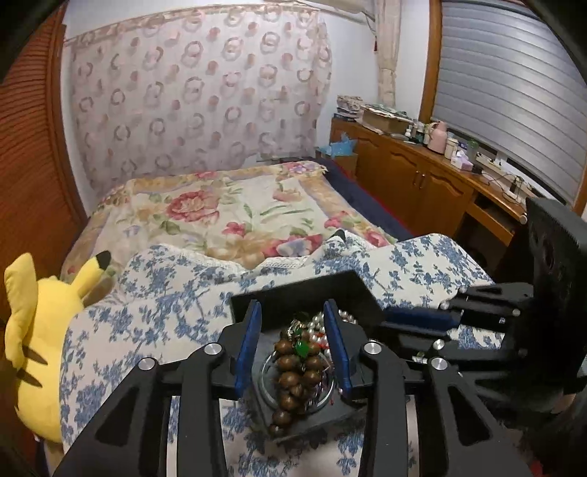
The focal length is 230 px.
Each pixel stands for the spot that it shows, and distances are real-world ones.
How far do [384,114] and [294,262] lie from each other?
1.417 metres

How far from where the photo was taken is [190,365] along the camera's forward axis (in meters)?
0.067

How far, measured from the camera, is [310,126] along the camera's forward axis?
189.9cm

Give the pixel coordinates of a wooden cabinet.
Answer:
[425,182]

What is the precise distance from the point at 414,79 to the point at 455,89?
0.396 m

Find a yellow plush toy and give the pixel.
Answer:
(33, 330)

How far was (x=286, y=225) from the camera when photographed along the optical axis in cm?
86.6

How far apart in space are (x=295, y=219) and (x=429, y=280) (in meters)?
0.657

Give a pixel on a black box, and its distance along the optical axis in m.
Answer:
(294,284), 0.206 m

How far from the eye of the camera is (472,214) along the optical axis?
981mm

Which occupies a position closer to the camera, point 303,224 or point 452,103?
point 303,224

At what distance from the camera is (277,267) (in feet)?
2.107

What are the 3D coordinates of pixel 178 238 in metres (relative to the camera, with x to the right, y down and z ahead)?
(-0.422, -0.042, 0.755)

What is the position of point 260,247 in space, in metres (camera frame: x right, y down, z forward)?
(-0.106, -0.007, 0.728)

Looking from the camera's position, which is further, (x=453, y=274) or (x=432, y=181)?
(x=432, y=181)

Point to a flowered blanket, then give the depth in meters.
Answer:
(228, 213), 0.912 meters

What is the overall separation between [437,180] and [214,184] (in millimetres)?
1314

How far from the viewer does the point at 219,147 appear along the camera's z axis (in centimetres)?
174.7

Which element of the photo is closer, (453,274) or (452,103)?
(453,274)

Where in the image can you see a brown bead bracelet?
(294, 378)

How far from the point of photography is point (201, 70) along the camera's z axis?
125.2 centimetres

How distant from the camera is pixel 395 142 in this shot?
4.514 feet

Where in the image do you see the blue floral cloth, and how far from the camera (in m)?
(165, 301), 0.241 m
